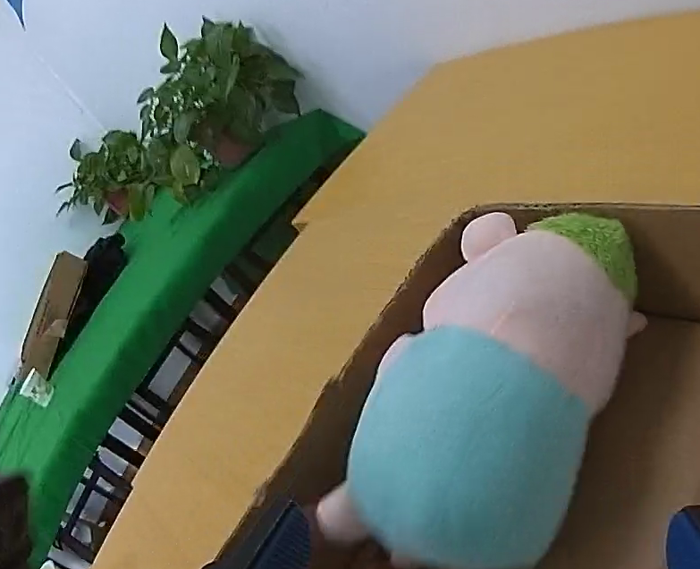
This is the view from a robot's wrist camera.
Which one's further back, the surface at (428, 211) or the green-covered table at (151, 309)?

the green-covered table at (151, 309)

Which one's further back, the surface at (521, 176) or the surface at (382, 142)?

the surface at (382, 142)

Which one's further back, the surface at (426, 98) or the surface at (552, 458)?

the surface at (426, 98)

